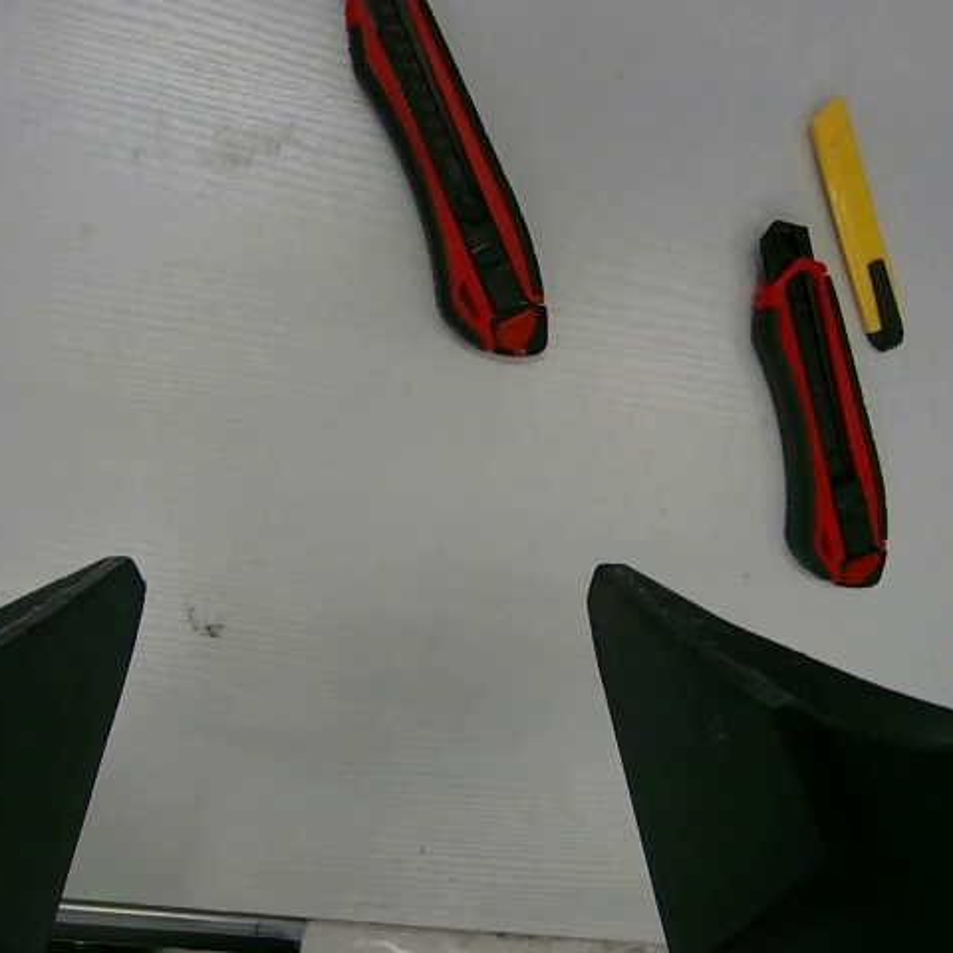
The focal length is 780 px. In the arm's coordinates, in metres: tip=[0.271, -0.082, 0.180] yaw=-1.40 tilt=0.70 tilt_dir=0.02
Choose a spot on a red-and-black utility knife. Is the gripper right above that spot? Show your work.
Red-and-black utility knife: at (491, 302)
Going straight down, the gripper lands at: (327, 454)
Gap right in the image: about 0.060 m
Gap up in the image: about 0.059 m
Image right, in the arm's axes = (cos(yaw), sin(yaw)) = (cos(-1.40), sin(-1.40)) = (0.170, -0.985)
Image up, in the arm's axes = (-sin(yaw), cos(yaw)) = (0.985, 0.170)
Move = gap right * image right + gap up * image up = 0.060 * (0.170, -0.985) + 0.059 * (0.985, 0.170) = (0.068, -0.049) m
Target = tip + move = (0.271, -0.082) + (0.068, -0.049) = (0.339, -0.131) m
Distance to move = sqrt(0.068^2 + (-0.049)^2) = 0.084 m
Lined up (within 0.02 m)? 0.084 >= 0.02, so no
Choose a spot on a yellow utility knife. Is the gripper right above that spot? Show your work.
Yellow utility knife: at (830, 130)
Going straight down, the gripper lands at: (327, 454)
Gap right in the image: about 0.193 m
Gap up in the image: about 0.125 m
Image right, in the arm's axes = (cos(yaw), sin(yaw)) = (cos(-1.40), sin(-1.40)) = (0.170, -0.985)
Image up, in the arm's axes = (-sin(yaw), cos(yaw)) = (0.985, 0.170)
Move = gap right * image right + gap up * image up = 0.193 * (0.170, -0.985) + 0.125 * (0.985, 0.170) = (0.156, -0.169) m
Target = tip + move = (0.271, -0.082) + (0.156, -0.169) = (0.427, -0.251) m
Distance to move = sqrt(0.156^2 + (-0.169)^2) = 0.230 m
Lined up (within 0.02 m)? 0.230 >= 0.02, so no
